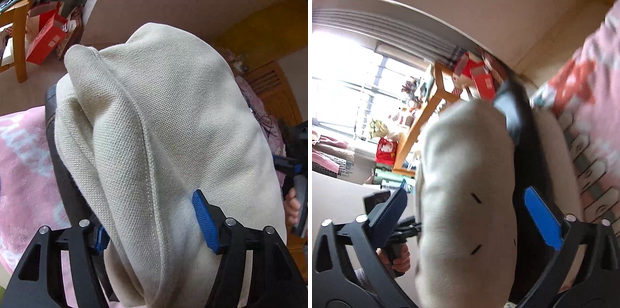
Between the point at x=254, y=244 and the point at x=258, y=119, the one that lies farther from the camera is the point at x=258, y=119.
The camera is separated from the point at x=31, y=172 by 13.1 cm.
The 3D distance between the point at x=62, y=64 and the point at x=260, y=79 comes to 188.8 cm.
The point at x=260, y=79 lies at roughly 116.4 cm from the camera.
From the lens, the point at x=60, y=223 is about 14.0 cm away.
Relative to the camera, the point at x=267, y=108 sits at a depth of 124.0 cm.
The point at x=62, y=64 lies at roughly 63.6 cm from the camera.
